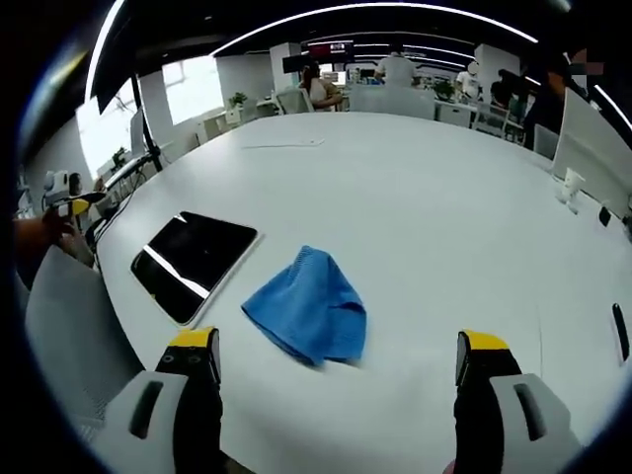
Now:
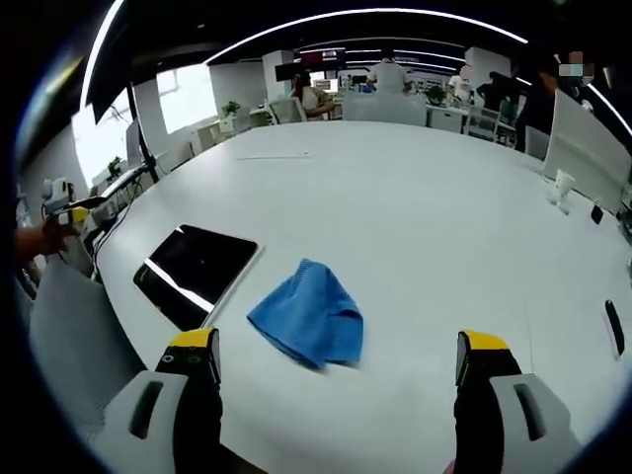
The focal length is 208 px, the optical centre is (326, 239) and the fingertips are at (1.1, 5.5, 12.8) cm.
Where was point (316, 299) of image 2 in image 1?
[317, 290]
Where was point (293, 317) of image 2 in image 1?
[292, 309]
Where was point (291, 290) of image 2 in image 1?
[290, 279]
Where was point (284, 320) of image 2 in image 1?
[282, 312]
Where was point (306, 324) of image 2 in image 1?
[305, 317]
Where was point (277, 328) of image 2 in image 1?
[274, 320]
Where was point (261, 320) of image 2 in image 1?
[256, 311]
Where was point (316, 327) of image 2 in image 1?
[316, 320]
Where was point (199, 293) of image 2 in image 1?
[199, 282]
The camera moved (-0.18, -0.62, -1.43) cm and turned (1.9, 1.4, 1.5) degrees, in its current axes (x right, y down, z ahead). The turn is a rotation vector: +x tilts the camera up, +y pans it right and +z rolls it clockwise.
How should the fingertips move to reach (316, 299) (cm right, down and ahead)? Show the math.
In image 1: (317, 290)
Lens distortion: small
Without the rotation = (317, 290) rotated by (-1.9, -1.4, -1.5) degrees = (313, 298)
Parallax in x = 313 - 316 = -3 px, too small to triangulate
Depth by eye ≈ 18.9 cm
Right of the camera = (x - centre x) × depth / focal length = (316 - 326) × 18.9 / 208 = -0.9 cm
Down from the camera = (y - centre y) × depth / focal length = (299 - 239) × 18.9 / 208 = 5.5 cm
Offset = (right, down, depth) - fingertips = (-0.9, 5.5, 18.9) - (1.1, 5.5, 12.8) = (-2.0, 0.0, 6.1) cm
Would the fingertips close on that exact spot? no
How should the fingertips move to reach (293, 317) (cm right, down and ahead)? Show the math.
In image 1: (292, 309)
Lens distortion: small
Without the rotation = (292, 309) rotated by (-1.9, -1.4, -1.5) degrees = (288, 318)
Parallax in x = 288 - 293 = -5 px, too small to triangulate
Depth by eye ≈ 17.5 cm
Right of the camera ≈ -2.9 cm
Down from the camera ≈ 6.9 cm
Offset = (right, down, depth) - fingertips = (-2.9, 6.9, 17.5) - (1.1, 5.5, 12.8) = (-4.0, 1.4, 4.7) cm
Would the fingertips close on that exact spot? no
